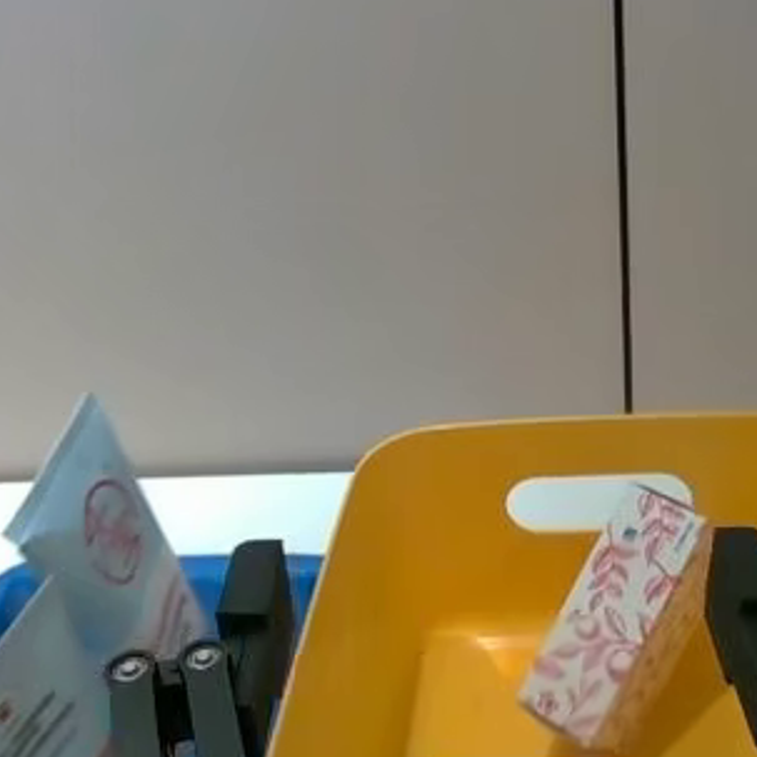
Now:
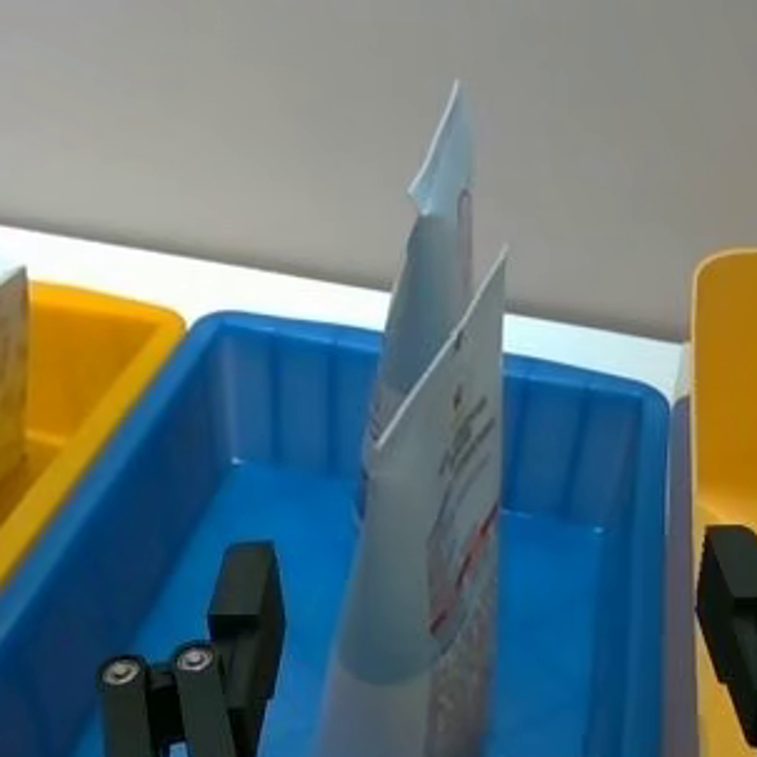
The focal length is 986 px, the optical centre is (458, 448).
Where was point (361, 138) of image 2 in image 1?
[149, 362]
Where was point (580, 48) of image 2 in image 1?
[294, 258]
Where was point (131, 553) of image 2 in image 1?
out of view
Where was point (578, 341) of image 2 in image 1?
hidden
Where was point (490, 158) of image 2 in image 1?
[257, 355]
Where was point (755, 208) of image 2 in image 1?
[489, 347]
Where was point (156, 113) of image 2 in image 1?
out of view
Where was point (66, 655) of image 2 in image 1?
out of view
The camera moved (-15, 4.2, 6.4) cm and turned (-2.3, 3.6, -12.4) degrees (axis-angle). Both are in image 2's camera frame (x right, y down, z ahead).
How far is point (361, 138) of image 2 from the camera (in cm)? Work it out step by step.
Match in image 1: (149, 362)
Lens distortion: small
Without the rotation = (149, 362) rotated by (2.3, -3.6, 12.4) degrees = (109, 247)
Shift in x = 109 - 361 = -252 px
Pixels from centre = 109 - 458 = -349 px
Depth = (focal length × move right - pixels from centre × move ahead) / shift = (986 × (-15) - (-349) × 6.4) / (-252) = (-14790 - (-2233.6)) / (-252) = -12556.4 / (-252) = 49.8 cm
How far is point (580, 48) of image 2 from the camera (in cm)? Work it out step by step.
Match in image 1: (294, 258)
Lens distortion: small
Without the rotation = (294, 258) rotated by (2.3, -3.6, 12.4) degrees = (278, 176)
Shift in x = 278 - 580 = -302 px
Pixels from centre = 278 - 458 = -180 px
Depth = (focal length × move right - pixels from centre × move ahead) / shift = (986 × (-15) - (-180) × 6.4) / (-302) = (-14790 - (-1152)) / (-302) = -13638 / (-302) = 45.2 cm
